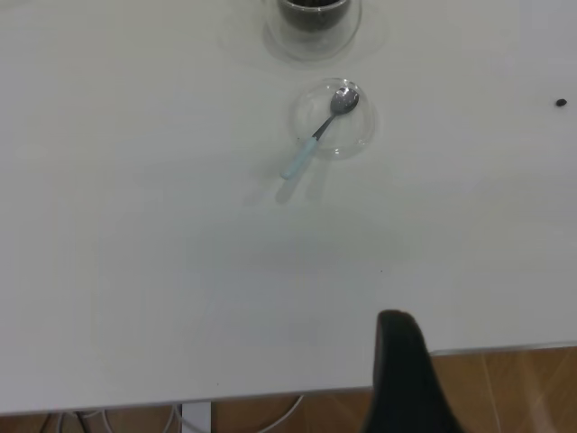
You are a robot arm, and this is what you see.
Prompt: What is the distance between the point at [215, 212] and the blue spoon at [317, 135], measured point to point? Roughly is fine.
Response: ~13 centimeters

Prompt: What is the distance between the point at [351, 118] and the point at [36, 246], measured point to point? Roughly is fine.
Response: ~32 centimeters

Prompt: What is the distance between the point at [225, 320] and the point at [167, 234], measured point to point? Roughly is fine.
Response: ~10 centimeters

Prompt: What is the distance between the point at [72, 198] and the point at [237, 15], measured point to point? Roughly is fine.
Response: ~27 centimeters

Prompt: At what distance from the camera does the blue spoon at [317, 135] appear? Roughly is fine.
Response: ~55 centimeters

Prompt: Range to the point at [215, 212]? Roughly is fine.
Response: ~52 centimeters

